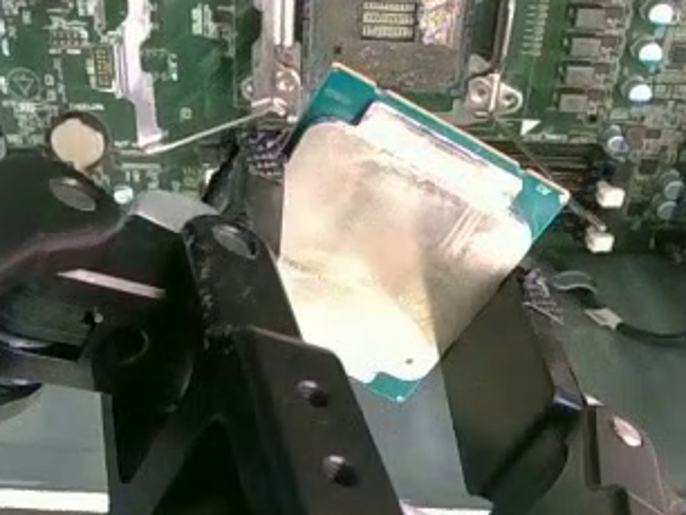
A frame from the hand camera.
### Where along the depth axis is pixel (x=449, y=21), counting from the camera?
31.0 cm.

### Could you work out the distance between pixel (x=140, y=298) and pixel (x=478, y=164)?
6.1 cm.

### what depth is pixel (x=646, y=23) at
31.5 cm.

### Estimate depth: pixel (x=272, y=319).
10.0 cm.

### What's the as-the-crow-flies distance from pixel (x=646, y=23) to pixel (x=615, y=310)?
10.4 cm.

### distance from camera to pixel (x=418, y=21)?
31.0 cm.

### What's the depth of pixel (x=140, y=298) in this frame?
10.5 cm.

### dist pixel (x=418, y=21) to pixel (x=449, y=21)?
1.1 cm.

